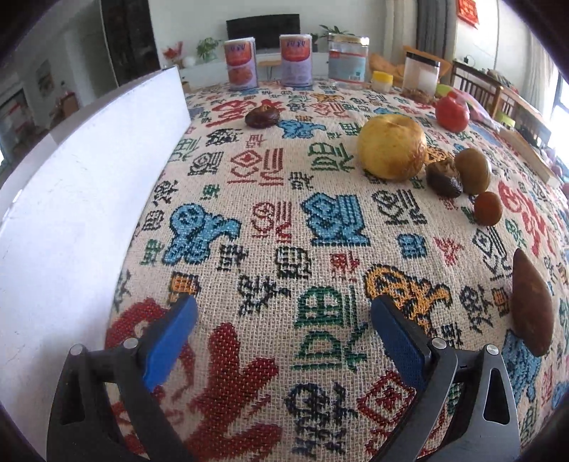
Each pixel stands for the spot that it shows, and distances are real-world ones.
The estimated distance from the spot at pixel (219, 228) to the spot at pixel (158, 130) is 5.7in.
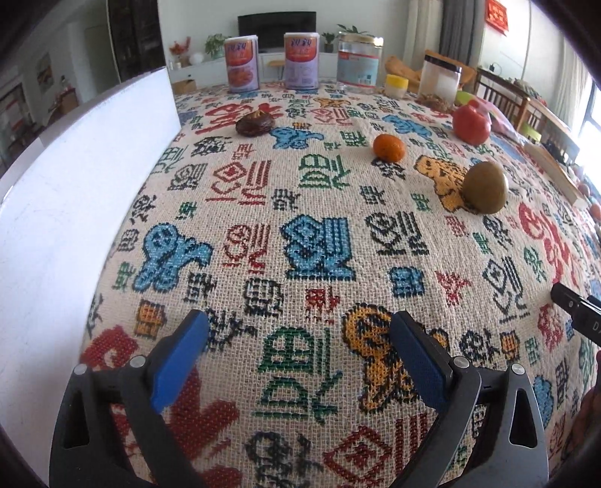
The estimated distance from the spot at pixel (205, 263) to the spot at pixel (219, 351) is 2.2in.
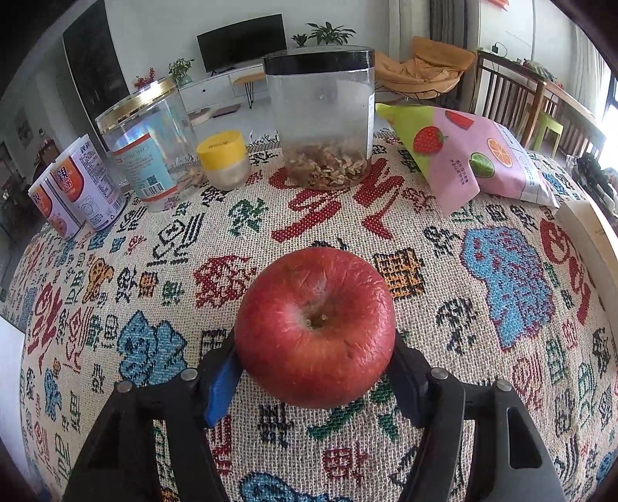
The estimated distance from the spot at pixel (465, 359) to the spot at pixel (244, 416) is 5.0in.
